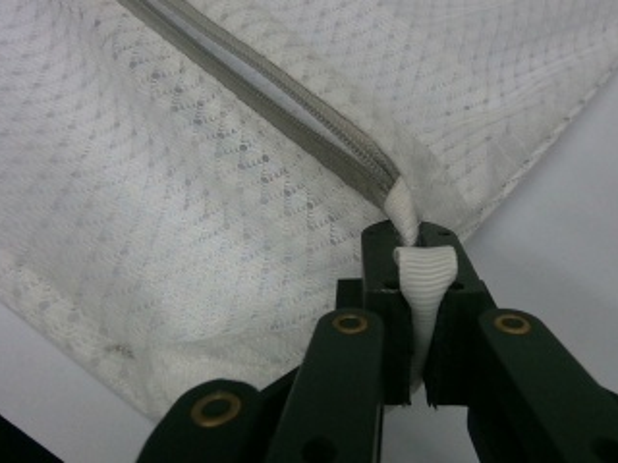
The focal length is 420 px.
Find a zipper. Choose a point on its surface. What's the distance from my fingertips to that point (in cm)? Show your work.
Where the fingertips would meet: pixel (401, 255), depth ≈ 11.2 cm
Zipper: pixel (265, 87), depth ≈ 11.3 cm
Forward = object depth - fingertip depth = 11.3 - 11.2 = 0.1 cm
Right of the fingertips ≈ -3.6 cm
Down from the fingertips ≈ -4.5 cm
Distance = √(forward² + right² + down²) = √(0.1² + (-3.6)² + (-4.5)²) = 5.8 cm
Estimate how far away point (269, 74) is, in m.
0.113
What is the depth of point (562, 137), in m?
0.151
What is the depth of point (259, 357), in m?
0.089
